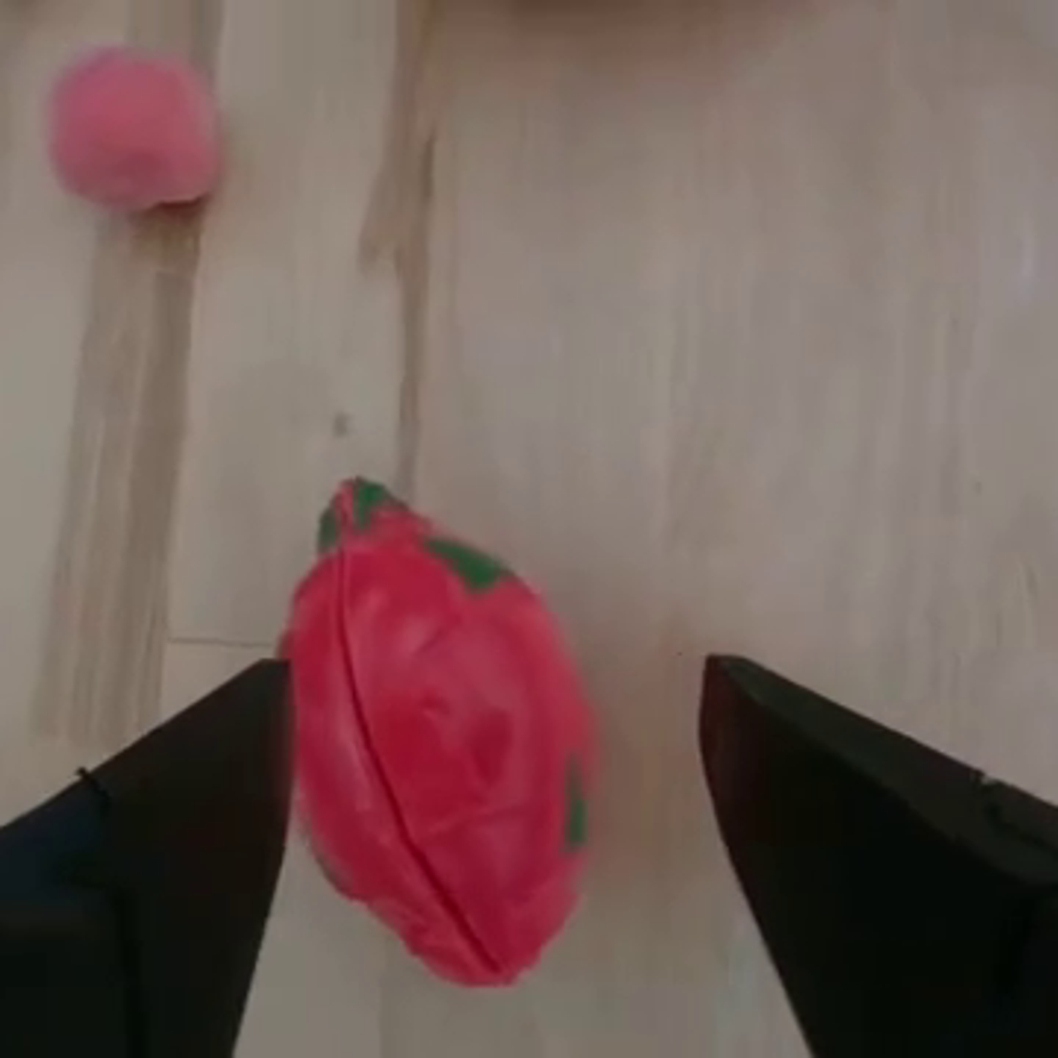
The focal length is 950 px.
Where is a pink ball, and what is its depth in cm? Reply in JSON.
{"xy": [136, 113], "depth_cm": 17.7}
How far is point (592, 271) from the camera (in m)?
0.177
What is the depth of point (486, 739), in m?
0.128
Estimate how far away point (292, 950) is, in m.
0.172
